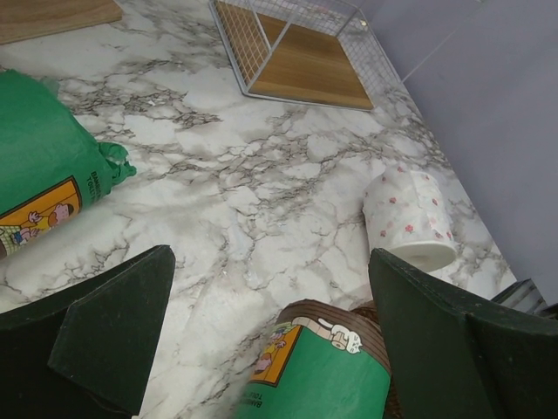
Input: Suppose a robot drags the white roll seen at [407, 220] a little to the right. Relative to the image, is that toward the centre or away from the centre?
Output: away from the centre
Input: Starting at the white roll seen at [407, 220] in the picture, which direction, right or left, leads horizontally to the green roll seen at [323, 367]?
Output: left
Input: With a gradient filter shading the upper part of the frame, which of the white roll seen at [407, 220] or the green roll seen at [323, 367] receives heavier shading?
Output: the white roll
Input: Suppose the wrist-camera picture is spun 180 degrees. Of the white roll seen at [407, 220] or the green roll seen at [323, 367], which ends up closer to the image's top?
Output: the green roll
